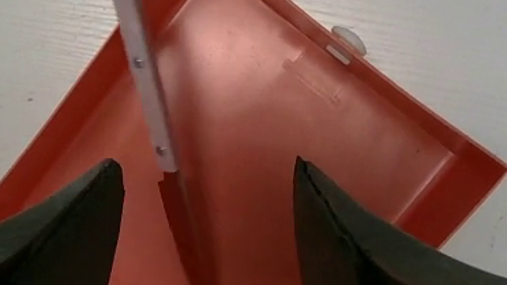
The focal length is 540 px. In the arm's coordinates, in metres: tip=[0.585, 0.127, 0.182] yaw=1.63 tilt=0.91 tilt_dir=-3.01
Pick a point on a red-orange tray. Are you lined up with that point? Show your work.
Red-orange tray: at (365, 137)
Going straight down, the gripper lands at: (244, 145)
Gap right in the image ~ 0.069 m
Gap up in the image ~ 0.006 m
Image right, in the arm's axes = (cos(yaw), sin(yaw)) = (cos(1.63), sin(1.63)) = (-0.059, 0.998)
Image up, in the arm's axes = (-sin(yaw), cos(yaw)) = (-0.998, -0.059)
Move = gap right * image right + gap up * image up = 0.069 * (-0.059, 0.998) + 0.006 * (-0.998, -0.059) = (-0.010, 0.069) m
Target = tip + move = (0.585, 0.127) + (-0.010, 0.069) = (0.575, 0.196) m
Distance to move = sqrt((-0.010)**2 + 0.069**2) = 0.070 m
Lined up (within 0.02 m)? 0.070 >= 0.02, so no
